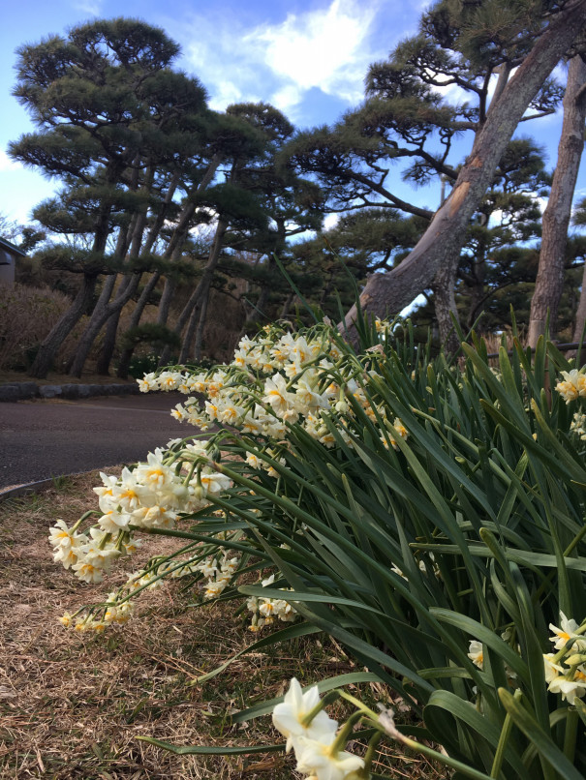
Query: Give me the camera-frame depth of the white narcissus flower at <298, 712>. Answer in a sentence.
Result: The estimated depth of the white narcissus flower at <298, 712> from the camera is 35.7 centimeters.
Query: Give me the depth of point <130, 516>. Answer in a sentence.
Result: The estimated depth of point <130, 516> from the camera is 49.0 centimeters.
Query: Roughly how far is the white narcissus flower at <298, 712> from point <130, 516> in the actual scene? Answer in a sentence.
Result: As the crow flies, the white narcissus flower at <298, 712> to point <130, 516> is 19.9 centimeters.
